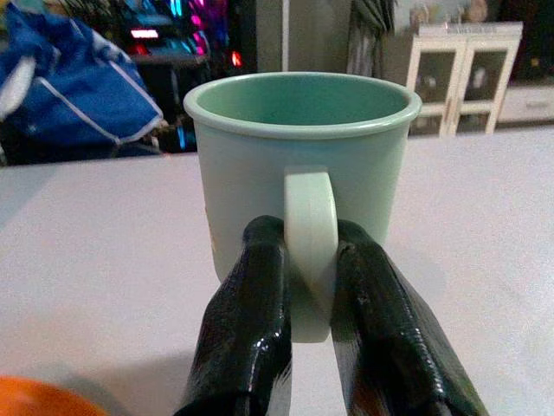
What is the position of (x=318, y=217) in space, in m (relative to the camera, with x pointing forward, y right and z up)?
(0.081, 0.010, -0.003)

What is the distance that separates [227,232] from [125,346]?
0.144m

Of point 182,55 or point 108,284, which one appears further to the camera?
point 182,55

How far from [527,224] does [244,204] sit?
354 mm

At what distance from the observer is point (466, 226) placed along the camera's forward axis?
13.70 inches

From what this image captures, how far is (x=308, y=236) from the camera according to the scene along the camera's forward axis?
0.260ft

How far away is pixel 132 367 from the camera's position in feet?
0.687

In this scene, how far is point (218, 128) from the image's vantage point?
10.3 centimetres

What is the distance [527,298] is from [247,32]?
3.189ft

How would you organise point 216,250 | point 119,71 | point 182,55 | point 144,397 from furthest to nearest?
point 182,55, point 119,71, point 144,397, point 216,250

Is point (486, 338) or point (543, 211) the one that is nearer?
point (486, 338)

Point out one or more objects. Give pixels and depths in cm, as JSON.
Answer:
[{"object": "green mug", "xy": [299, 165], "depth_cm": 9.7}]

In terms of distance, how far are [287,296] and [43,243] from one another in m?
0.349

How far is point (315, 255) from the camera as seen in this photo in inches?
3.11

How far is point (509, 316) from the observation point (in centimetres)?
24.2

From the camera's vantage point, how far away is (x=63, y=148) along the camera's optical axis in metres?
0.656

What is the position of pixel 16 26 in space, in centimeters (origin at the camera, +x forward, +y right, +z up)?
(59.6, -44.1, 30.0)

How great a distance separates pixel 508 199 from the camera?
0.398 metres
